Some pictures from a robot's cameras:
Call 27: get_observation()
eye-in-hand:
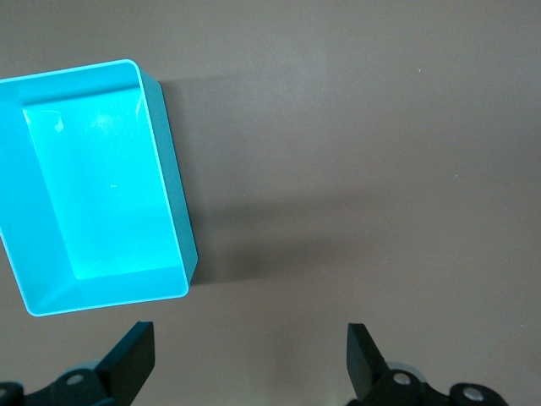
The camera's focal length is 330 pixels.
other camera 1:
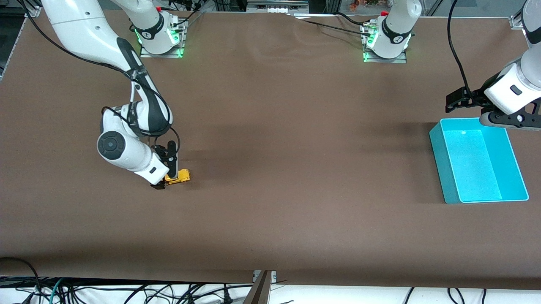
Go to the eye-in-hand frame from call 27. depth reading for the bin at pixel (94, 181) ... 52.8 centimeters
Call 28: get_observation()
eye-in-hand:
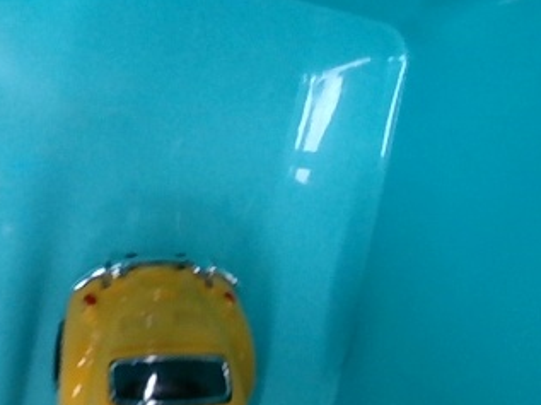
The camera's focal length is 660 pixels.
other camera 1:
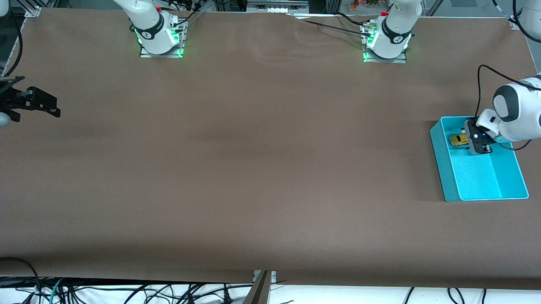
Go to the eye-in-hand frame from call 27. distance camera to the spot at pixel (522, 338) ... 59.2 centimeters
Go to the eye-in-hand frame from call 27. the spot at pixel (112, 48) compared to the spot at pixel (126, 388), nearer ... The spot at pixel (126, 388)
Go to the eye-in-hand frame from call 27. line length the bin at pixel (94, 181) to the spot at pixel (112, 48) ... 20.6 centimeters
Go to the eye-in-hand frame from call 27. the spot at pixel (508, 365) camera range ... 60.5 centimeters
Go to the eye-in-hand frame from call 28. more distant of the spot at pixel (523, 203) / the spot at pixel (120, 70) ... The spot at pixel (120, 70)
